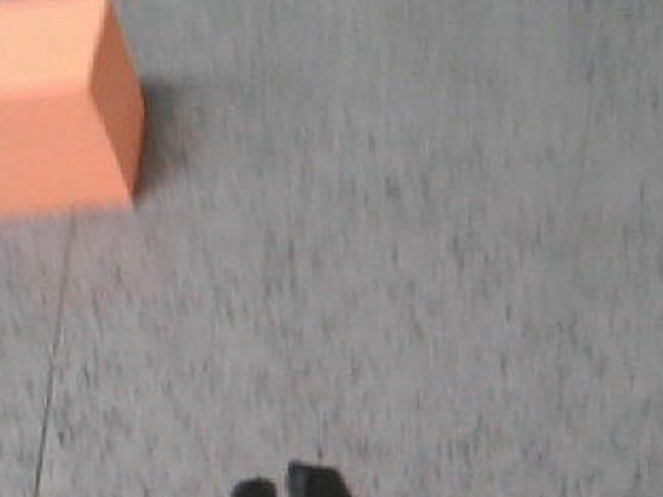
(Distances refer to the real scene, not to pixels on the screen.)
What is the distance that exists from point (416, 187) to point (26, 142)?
14.4 centimetres

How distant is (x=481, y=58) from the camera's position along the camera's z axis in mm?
439

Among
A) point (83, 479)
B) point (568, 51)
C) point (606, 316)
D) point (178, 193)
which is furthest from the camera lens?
point (568, 51)

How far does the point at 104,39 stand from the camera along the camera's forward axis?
0.384 metres

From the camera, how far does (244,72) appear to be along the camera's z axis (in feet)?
1.472

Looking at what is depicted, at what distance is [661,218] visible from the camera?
0.369 meters

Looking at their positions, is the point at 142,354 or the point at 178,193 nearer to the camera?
the point at 142,354

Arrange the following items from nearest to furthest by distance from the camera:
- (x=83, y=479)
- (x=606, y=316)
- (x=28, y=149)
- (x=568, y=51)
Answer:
(x=83, y=479) < (x=606, y=316) < (x=28, y=149) < (x=568, y=51)

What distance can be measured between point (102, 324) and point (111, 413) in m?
0.039

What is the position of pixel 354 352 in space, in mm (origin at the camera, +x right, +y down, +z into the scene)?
(8, 34, 341)

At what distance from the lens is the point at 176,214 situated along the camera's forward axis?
394 millimetres

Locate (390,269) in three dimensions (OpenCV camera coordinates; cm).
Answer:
(2.1, 0.7, 36.5)

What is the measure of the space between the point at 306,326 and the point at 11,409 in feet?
0.332

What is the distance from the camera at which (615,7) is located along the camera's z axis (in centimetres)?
45.3

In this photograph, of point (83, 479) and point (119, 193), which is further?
point (119, 193)

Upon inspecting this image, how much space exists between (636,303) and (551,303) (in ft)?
0.087

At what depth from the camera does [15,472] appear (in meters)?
0.321

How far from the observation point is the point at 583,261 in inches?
14.14

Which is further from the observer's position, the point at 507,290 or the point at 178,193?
the point at 178,193

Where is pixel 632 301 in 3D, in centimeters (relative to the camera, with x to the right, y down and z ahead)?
(9.7, 1.7, 34.6)

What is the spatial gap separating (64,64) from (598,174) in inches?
7.71

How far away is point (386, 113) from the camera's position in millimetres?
421

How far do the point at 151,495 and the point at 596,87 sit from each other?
0.236 meters
